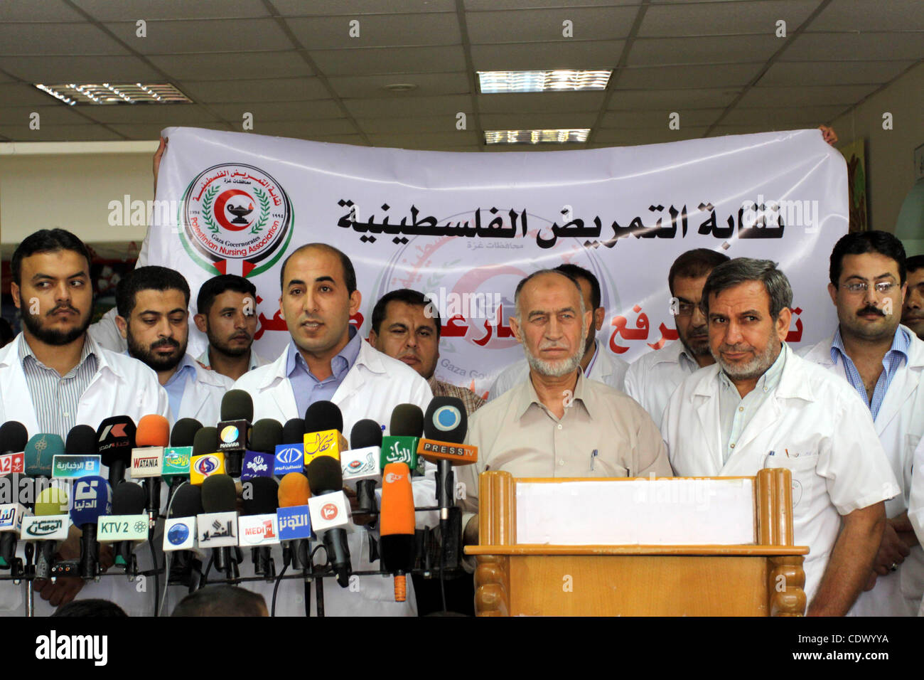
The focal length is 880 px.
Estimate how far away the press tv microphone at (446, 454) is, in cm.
222.9
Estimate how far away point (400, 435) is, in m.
2.293
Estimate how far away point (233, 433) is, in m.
2.344
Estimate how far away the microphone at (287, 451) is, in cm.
227.7
